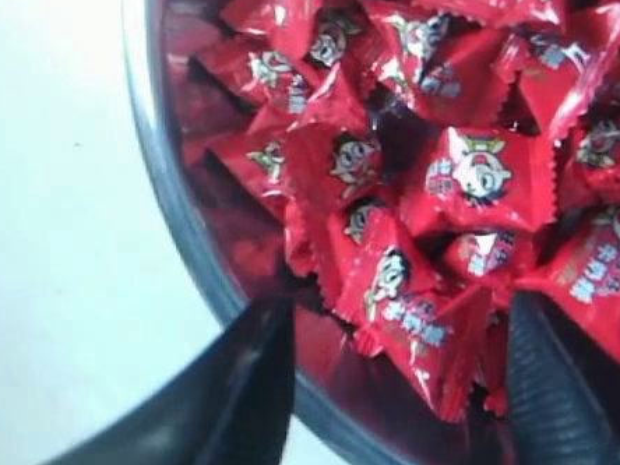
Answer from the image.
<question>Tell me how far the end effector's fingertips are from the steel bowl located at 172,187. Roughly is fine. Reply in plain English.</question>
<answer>Measured at the fingertips, my distance to the steel bowl located at 172,187 is 8 cm.</answer>
